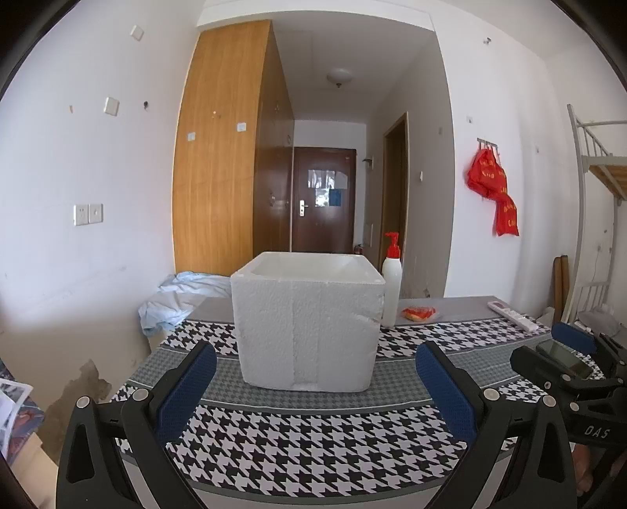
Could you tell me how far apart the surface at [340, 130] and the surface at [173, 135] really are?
about 3.06 meters
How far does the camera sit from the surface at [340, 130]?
about 3.53 meters
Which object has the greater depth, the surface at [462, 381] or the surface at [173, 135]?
the surface at [173, 135]
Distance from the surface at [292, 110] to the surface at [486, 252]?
about 3.15 meters
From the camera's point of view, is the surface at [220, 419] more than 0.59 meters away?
no
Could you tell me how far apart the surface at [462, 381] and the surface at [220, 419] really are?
about 0.28 meters
